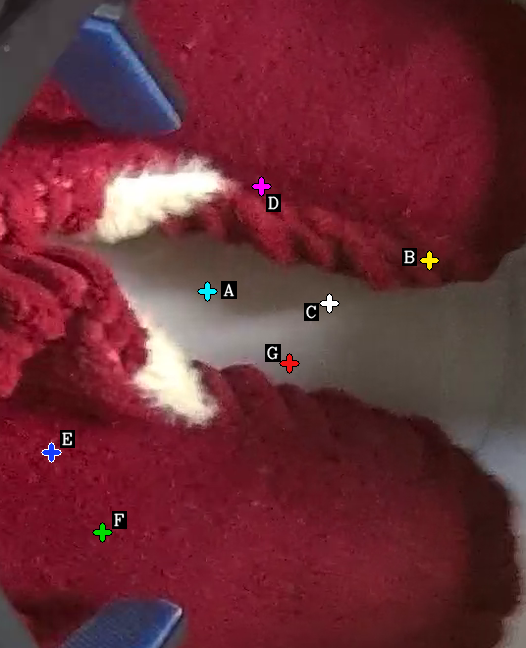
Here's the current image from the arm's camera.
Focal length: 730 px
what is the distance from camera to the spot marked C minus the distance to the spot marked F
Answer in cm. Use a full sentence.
The depth of the spot marked C exceeds that of the spot marked F by 5.5 cm.

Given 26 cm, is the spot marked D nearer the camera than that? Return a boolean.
true

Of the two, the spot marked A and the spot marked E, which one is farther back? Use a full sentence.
Depth comparison of the spot marked A and the spot marked E: the farther is the spot marked A.

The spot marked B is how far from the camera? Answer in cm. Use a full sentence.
From where the picture was taken, the spot marked B is about 17.6 cm away.

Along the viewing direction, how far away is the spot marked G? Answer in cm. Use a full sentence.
From the lens, the spot marked G is about 19.1 cm away.

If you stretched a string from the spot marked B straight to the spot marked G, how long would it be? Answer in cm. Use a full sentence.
The spot marked B and the spot marked G sit about 4.5 cm from each other.

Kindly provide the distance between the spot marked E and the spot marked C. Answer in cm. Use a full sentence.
The Euclidean distance from the spot marked E to the spot marked C measures 8.5 cm.

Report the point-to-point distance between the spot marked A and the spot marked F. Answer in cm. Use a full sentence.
The actual distance between the spot marked A and the spot marked F is close to 7.5 cm.

